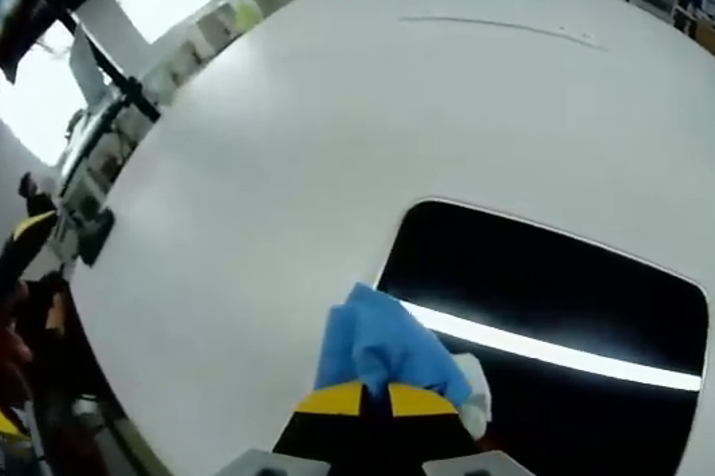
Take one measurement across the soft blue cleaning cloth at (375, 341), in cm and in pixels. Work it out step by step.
Physical span: about 5.7 cm
Edge pixels: (324, 334), (447, 351)
Apparent span = sqrt((447 - 324)^2 + (351 - 334)^2) = 124 px
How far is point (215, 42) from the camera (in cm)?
294.7
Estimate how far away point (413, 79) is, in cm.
22.7
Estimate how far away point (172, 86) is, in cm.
294.9
